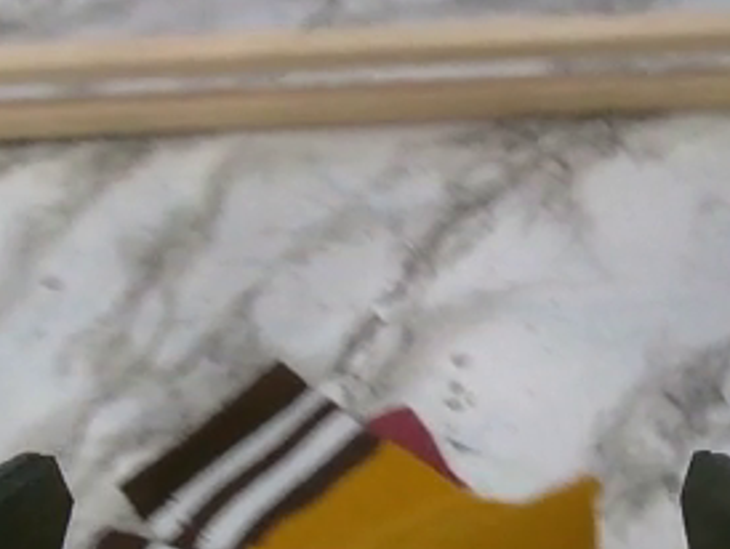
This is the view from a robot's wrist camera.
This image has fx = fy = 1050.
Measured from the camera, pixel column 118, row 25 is 536 mm away.
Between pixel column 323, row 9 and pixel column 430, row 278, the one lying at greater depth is pixel column 323, row 9.
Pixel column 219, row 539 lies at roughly 328 mm from the camera.
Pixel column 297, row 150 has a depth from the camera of 459 mm.
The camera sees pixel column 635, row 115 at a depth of 451 mm.
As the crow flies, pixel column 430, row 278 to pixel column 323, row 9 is 186 mm.
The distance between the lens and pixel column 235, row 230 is 432 mm.
